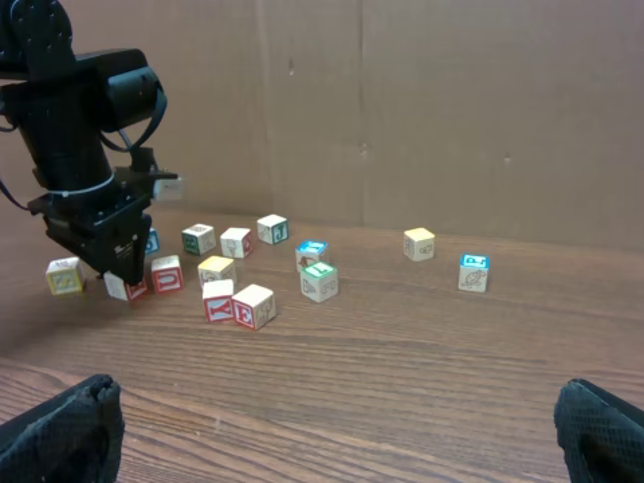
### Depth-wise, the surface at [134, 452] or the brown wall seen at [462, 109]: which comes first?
the surface at [134, 452]

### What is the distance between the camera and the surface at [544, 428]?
30.2 cm

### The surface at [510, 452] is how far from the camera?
28.7 cm

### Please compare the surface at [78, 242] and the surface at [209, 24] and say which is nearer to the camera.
the surface at [78, 242]

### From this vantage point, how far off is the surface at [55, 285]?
51.1 cm

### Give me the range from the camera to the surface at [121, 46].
66.9 cm

